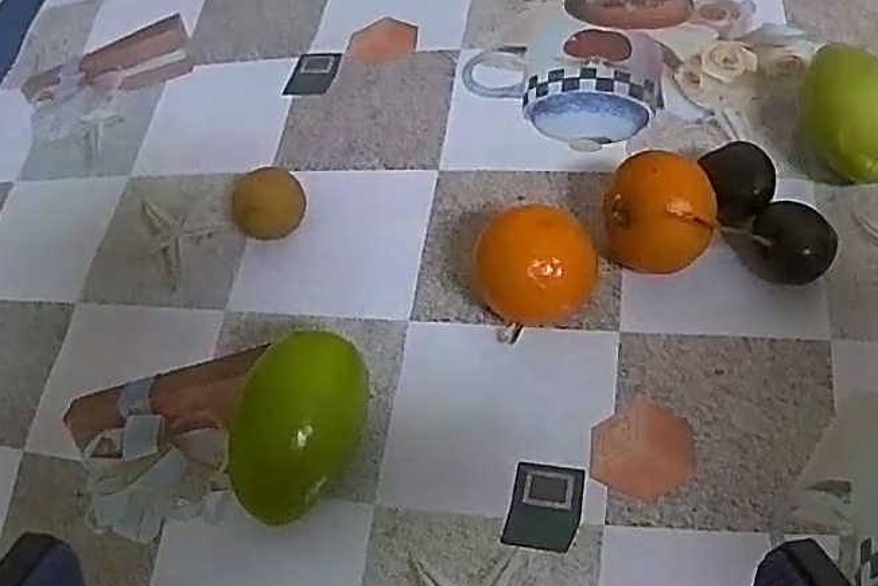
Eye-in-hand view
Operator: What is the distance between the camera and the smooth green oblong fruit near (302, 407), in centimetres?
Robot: 22.3 cm
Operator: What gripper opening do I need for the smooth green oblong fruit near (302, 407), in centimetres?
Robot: 3.5 cm
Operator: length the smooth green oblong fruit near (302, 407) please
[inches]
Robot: 2.2 in
